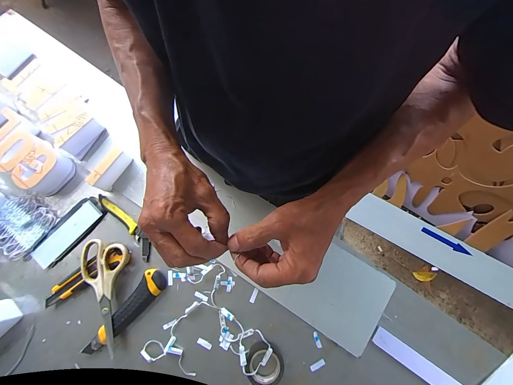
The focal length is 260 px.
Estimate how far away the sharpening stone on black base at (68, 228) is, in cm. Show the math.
Edge pixels: (98, 202), (37, 264)
Physical size across the view: about 15.9 cm
Size in the image = sqrt((98 - 37)^2 + (264 - 202)^2) = 87 px
Depth = focal length * physical size / size in the image = 260 * 15.9 / 87 = 47.5 cm
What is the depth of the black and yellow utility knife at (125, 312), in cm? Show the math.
Edge pixels: (159, 270), (90, 354)
Physical size across the view: about 18.4 cm
Size in the image = sqrt((159 - 90)^2 + (354 - 270)^2) = 109 px
Depth = focal length * physical size / size in the image = 260 * 18.4 / 109 = 43.9 cm
